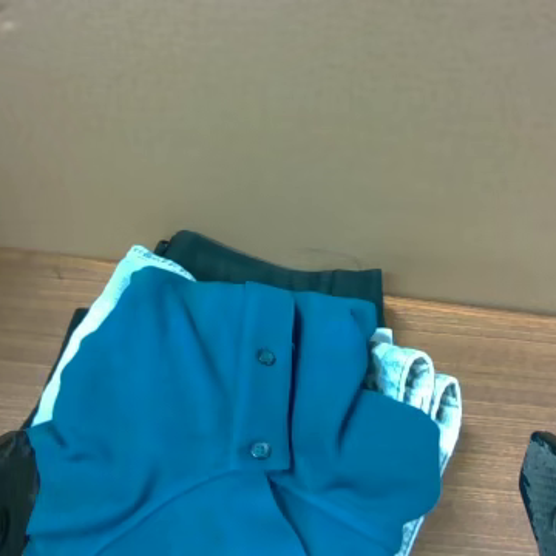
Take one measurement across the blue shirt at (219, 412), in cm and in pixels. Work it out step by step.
True span ~ 22.5 cm
Opposite edges: (54, 411), (425, 414)
Apparent span = sqrt((425 - 54)**2 + (414 - 411)**2) = 371 px
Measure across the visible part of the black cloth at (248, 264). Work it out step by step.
True span ~ 21.1 cm
Opposite edges: (160, 242), (382, 298)
Apparent span = sqrt((382 - 160)**2 + (298 - 242)**2) = 229 px
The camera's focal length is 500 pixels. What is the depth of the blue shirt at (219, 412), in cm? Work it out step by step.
Depth = focal length * true span / apparent span = 500 * 22.5 / 371 = 30.3 cm
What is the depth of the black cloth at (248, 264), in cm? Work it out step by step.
Depth = focal length * true span / apparent span = 500 * 21.1 / 229 = 46.1 cm
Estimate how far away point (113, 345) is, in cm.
31.2
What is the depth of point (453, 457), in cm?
39.0
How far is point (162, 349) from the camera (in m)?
0.31
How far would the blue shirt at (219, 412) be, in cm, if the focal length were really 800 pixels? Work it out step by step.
Depth = focal length * true span / apparent span = 800 * 22.5 / 371 = 48.5 cm
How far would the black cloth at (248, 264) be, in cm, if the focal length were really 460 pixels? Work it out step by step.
Depth = focal length * true span / apparent span = 460 * 21.1 / 229 = 42.4 cm
